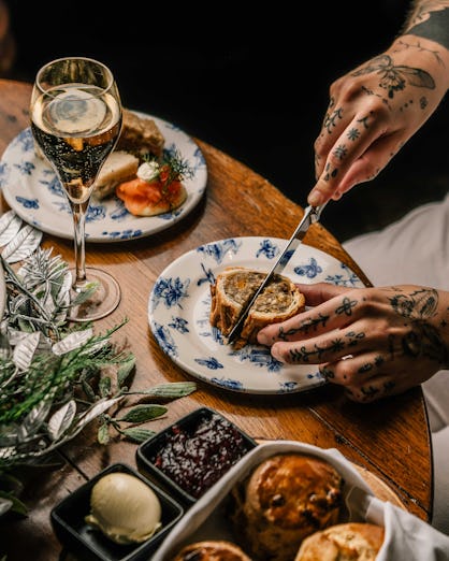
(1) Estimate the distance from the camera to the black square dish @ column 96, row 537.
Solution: 83 cm
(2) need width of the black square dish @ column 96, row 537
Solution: 9 cm
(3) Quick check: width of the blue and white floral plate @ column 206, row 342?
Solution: 19 cm
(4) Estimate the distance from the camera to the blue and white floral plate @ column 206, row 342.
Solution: 103 cm
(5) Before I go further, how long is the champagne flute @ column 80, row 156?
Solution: 21 cm
